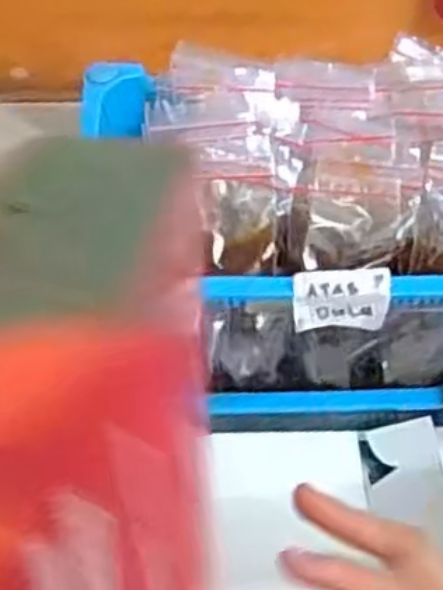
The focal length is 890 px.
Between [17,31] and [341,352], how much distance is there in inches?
56.39

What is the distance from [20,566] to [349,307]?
0.338 meters

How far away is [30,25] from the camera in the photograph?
73.09 inches

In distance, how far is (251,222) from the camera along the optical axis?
22.58 inches

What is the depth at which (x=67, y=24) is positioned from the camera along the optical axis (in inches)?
73.56

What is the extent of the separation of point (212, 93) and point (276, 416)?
9.25 inches

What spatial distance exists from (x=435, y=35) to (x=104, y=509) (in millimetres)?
1700

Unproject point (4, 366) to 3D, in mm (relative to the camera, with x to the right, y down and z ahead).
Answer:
(-54, 17, 229)

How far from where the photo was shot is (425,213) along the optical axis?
0.566 meters

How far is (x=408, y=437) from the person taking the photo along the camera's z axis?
2.143 feet

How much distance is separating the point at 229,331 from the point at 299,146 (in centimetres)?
17.0

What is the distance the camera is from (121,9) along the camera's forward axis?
72.77 inches

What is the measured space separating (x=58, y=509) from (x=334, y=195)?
1.224 ft

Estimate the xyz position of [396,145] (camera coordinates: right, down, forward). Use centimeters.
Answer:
(11.5, -9.9, 57.3)

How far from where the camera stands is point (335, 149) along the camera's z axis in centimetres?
58.4

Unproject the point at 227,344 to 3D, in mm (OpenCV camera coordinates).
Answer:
(5, 35, 680)

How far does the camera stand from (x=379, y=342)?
68.1cm

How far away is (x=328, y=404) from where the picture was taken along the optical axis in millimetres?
659
